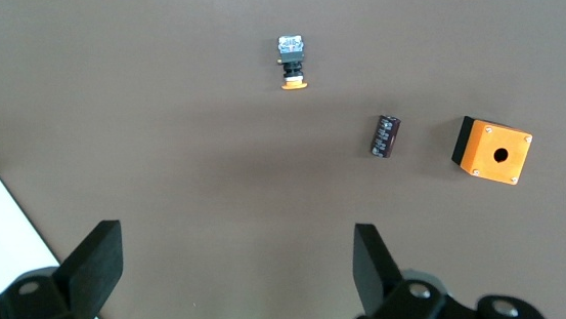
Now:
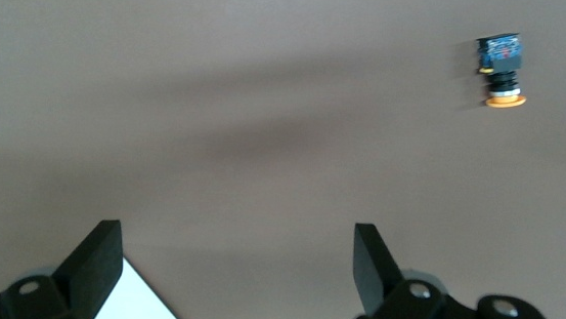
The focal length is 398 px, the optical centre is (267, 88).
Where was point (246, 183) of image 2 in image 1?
[101, 131]
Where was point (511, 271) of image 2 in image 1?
[304, 223]
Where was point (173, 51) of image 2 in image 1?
[52, 24]
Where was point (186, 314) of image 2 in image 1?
[50, 234]
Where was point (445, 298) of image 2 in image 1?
on the gripper
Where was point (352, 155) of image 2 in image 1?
[183, 117]
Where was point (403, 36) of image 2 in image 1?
[223, 29]
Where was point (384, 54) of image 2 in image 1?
[208, 42]
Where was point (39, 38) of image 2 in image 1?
out of view
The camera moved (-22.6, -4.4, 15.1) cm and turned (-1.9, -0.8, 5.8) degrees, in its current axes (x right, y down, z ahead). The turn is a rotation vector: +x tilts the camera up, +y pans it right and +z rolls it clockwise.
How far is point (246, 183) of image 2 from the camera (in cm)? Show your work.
Same point in image 1: (101, 131)
Lens distortion: small
Without the rotation = (101, 131) rotated by (1.9, 0.8, -5.8) degrees = (113, 134)
Disparity in x = 113 − 246 = -133 px
Pixels from centre = 113 − 267 = -154 px
Depth = (focal length × move right − pixels from centre × move ahead) / disparity = (398 × (-22.6) − (-154) × 15.1) / (-133) = (-8994.8 − (-2325.4)) / (-133) = -6669.4 / (-133) = 50.1 cm
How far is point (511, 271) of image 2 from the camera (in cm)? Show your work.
Same point in image 1: (304, 223)
Lens distortion: small
Without the rotation = (304, 223) rotated by (1.9, 0.8, -5.8) degrees = (322, 204)
Disparity in x = 322 − 511 = -189 px
Pixels from centre = 322 − 267 = 55 px
Depth = (focal length × move right − pixels from centre × move ahead) / disparity = (398 × (-22.6) − 55 × 15.1) / (-189) = (-8994.8 − 830.5) / (-189) = -9825.3 / (-189) = 52.0 cm
